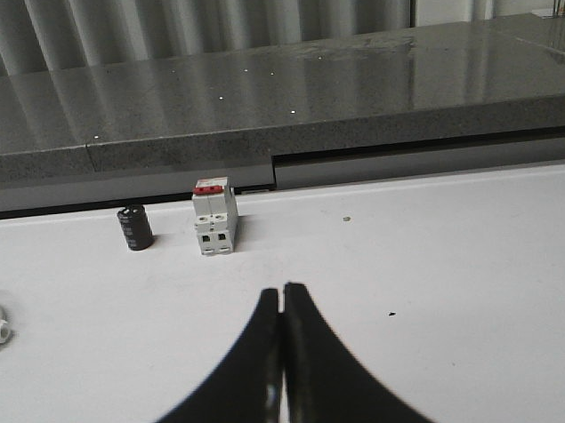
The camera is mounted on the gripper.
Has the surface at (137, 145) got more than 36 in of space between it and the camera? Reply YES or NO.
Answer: NO
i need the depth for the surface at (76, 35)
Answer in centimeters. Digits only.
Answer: 106.8
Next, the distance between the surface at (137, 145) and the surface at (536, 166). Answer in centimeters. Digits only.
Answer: 50.8
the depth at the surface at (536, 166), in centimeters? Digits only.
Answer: 56.9
